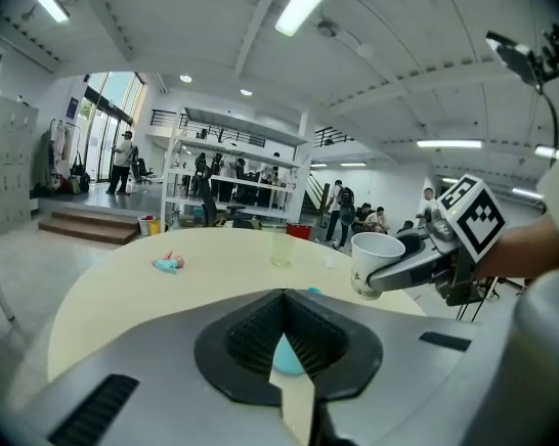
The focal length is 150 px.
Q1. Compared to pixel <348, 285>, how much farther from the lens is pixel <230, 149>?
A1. 1.392 m

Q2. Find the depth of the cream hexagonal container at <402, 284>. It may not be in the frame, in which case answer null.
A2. null

